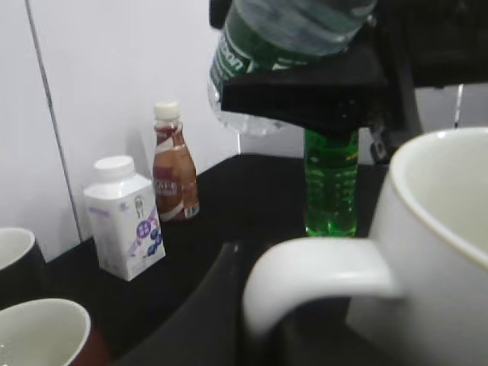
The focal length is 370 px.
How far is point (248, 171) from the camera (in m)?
0.537
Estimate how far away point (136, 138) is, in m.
0.515
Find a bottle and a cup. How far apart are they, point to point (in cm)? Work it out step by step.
Bottle: at (173, 169), depth ≈ 41.9 cm
Cup: at (23, 263), depth ≈ 25.6 cm
Difference in the image plane ≈ 9.5 cm
Depth difference = 41.9 - 25.6 = 16.3 cm
Distance = sqrt(difference in the image plane^2 + depth difference^2) = sqrt(9.5^2 + 16.3^2) = 18.9 cm
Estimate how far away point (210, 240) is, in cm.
39.0
